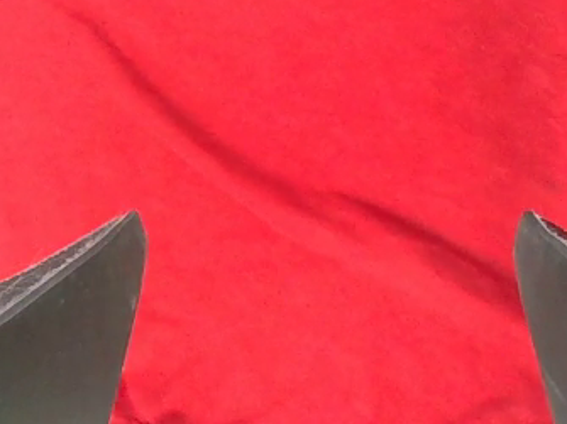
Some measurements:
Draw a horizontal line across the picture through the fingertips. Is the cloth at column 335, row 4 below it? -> no
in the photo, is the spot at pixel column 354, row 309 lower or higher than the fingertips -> lower
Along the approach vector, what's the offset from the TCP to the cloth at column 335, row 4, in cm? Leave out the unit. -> 23.7
